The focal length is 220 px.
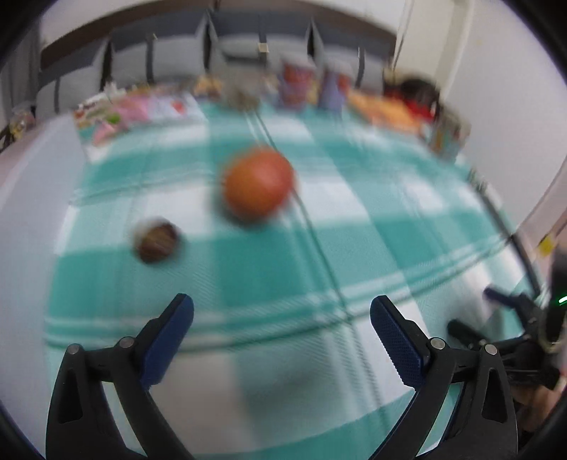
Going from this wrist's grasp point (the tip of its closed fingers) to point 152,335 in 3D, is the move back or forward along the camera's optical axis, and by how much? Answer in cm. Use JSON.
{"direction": "back", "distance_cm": 6.1}

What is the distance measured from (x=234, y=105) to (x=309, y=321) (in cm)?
39.6

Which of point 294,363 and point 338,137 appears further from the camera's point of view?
point 338,137

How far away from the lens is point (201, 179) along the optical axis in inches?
9.19

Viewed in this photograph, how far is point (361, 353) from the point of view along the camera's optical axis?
140mm

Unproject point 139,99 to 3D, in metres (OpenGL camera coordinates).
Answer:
(-0.269, 0.256, -0.292)

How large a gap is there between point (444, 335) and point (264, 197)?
8.39 inches

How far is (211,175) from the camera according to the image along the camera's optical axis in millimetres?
240

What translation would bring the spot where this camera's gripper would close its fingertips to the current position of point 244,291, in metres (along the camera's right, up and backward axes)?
(-0.027, -0.009, -0.031)

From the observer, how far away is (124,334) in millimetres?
120

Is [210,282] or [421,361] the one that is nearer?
[421,361]

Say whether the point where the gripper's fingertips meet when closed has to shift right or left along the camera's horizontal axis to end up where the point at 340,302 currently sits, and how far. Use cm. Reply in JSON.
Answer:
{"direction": "right", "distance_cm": 4.8}

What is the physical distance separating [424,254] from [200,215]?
0.245 meters

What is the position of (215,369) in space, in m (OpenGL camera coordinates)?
(-0.043, -0.090, -0.121)

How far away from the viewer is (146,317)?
0.133 metres

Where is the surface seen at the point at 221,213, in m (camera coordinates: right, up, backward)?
(-0.057, 0.020, -0.206)

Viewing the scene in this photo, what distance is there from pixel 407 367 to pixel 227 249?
0.516ft

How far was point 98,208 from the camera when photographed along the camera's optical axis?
186mm

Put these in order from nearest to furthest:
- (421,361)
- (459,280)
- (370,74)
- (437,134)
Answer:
(421,361) < (459,280) < (437,134) < (370,74)

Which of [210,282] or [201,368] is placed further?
[210,282]

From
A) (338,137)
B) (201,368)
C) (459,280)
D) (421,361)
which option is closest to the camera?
(421,361)

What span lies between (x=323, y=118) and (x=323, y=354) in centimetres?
43.0

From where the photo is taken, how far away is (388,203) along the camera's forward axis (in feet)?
0.840

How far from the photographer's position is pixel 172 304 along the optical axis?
0.305ft

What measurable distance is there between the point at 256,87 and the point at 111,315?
41.3 cm

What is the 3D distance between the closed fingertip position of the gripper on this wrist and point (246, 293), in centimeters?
4.0

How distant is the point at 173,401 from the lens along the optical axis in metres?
0.100
